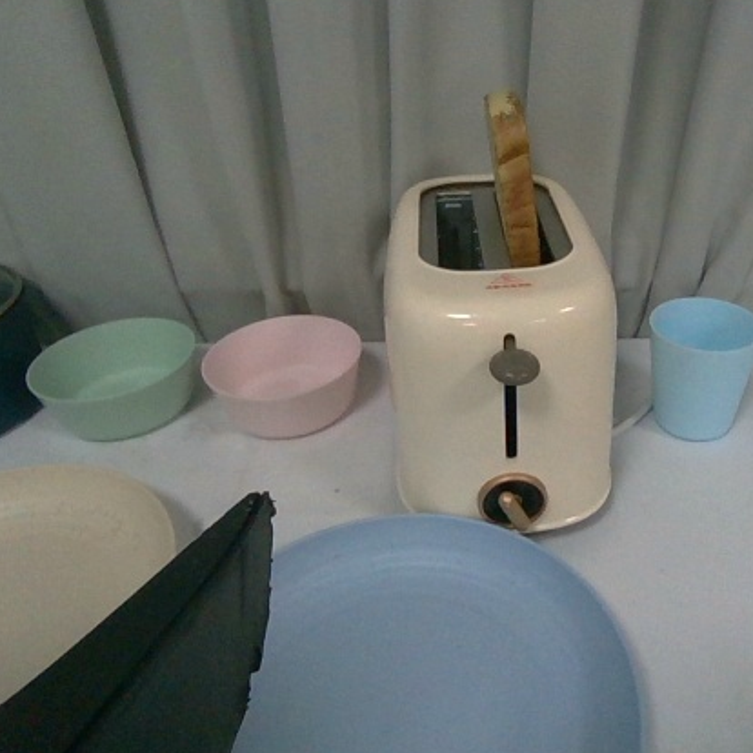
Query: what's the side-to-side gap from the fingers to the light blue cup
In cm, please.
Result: Right 14.2 cm
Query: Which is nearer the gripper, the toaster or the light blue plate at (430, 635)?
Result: The toaster
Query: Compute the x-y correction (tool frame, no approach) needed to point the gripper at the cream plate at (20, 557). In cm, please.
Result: Left 28.2 cm, then down 25.9 cm
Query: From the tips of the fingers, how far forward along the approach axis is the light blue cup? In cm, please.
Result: About 33.0 cm
